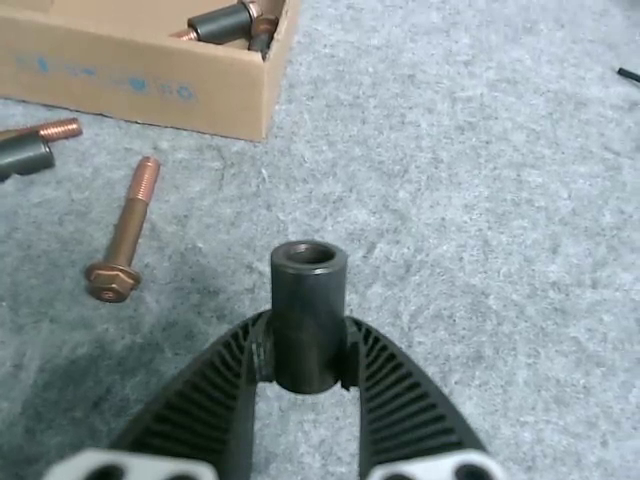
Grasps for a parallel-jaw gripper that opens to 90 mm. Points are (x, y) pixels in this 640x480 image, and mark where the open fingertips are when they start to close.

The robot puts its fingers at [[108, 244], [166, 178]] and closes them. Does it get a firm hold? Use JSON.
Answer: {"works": false, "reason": "too_narrow"}

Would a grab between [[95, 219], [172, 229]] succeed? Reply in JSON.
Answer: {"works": true}

